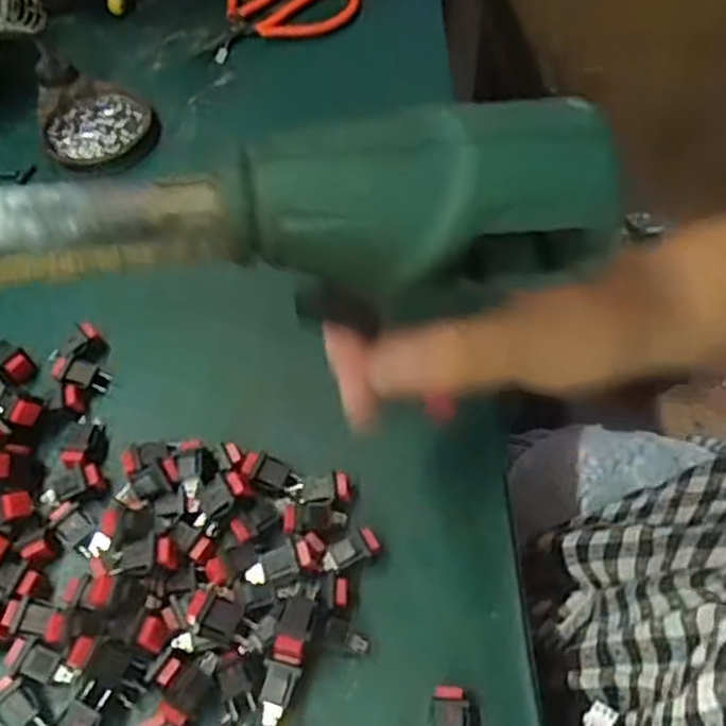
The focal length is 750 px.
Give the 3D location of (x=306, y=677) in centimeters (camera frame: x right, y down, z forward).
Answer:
(-2.1, 11.7, 27.8)

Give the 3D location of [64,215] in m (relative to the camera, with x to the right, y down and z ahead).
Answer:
(-0.062, -0.031, 0.156)

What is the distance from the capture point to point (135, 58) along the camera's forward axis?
1.554 feet

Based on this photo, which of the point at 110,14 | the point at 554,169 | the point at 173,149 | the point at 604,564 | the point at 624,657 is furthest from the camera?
the point at 110,14

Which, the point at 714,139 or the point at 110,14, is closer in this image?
the point at 110,14

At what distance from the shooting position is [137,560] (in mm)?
283

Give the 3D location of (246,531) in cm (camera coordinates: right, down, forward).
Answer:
(-4.6, 6.7, 29.7)

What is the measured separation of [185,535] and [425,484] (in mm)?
99

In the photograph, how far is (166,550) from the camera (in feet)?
0.92

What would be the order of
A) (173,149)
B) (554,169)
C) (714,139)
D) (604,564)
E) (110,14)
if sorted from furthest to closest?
(714,139), (110,14), (173,149), (604,564), (554,169)

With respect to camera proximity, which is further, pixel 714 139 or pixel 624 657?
pixel 714 139

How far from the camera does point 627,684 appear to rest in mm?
287

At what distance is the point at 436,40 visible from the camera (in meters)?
0.50

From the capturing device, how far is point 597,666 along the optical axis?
0.990ft

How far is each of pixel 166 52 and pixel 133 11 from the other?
0.148 feet

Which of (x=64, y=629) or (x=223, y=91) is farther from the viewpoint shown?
(x=223, y=91)

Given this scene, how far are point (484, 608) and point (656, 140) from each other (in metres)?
0.83

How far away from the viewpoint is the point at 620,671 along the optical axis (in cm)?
29.2

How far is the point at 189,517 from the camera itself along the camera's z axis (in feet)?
0.99

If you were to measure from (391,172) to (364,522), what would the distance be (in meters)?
0.18

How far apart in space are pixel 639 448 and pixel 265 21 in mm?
349

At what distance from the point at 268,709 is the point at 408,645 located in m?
0.06

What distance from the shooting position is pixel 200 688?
0.862ft
